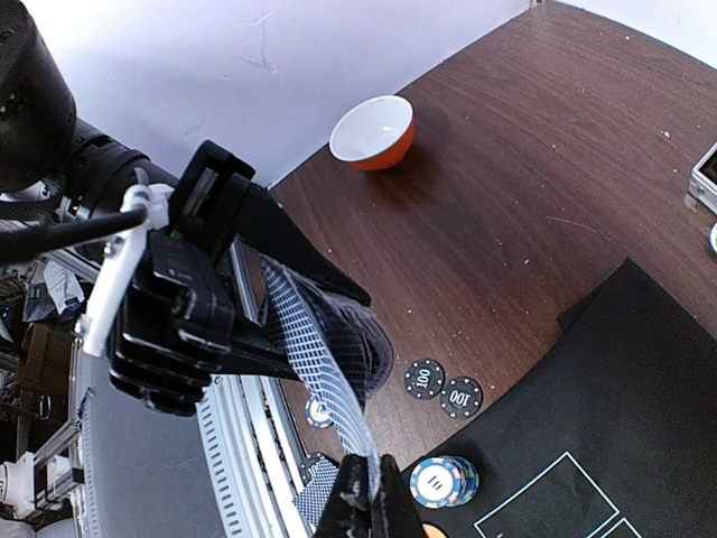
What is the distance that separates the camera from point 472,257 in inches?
14.70

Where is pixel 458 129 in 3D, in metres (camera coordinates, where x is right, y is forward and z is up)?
(0.124, 0.466, 0.179)

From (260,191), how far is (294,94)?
0.50 meters

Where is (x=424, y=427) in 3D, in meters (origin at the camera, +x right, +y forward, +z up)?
(0.054, 0.316, -0.143)

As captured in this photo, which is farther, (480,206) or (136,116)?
(136,116)

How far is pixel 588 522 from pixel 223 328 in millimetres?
302

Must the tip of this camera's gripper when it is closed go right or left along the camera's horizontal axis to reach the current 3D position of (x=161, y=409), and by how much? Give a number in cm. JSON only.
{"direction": "left", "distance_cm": 5.0}

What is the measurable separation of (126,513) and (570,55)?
0.95m

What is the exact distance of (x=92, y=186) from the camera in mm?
134

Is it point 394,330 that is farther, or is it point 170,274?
point 394,330

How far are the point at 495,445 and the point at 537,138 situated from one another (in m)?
0.34

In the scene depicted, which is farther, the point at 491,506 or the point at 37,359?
the point at 37,359

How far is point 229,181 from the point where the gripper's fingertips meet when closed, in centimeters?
11.5

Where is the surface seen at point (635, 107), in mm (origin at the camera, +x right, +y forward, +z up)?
(329, 351, 193)

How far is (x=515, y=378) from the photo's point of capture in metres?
0.30

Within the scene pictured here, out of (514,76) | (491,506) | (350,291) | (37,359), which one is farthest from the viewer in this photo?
(37,359)

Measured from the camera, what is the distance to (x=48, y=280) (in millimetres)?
637

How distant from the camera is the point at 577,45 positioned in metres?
0.44

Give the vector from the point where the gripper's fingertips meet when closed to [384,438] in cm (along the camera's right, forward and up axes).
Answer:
(1.8, 23.6, -10.4)

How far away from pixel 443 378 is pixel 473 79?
425mm

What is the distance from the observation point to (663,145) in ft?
1.03

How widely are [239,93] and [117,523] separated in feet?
2.36

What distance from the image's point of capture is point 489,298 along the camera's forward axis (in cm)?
34.5

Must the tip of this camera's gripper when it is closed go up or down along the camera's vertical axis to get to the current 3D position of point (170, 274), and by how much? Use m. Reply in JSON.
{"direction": "up", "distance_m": 0.053}

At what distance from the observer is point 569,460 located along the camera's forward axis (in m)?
0.24

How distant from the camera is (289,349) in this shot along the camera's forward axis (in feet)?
0.55

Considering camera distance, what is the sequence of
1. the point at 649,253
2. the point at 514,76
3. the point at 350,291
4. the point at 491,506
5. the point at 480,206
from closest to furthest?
1. the point at 350,291
2. the point at 491,506
3. the point at 649,253
4. the point at 480,206
5. the point at 514,76
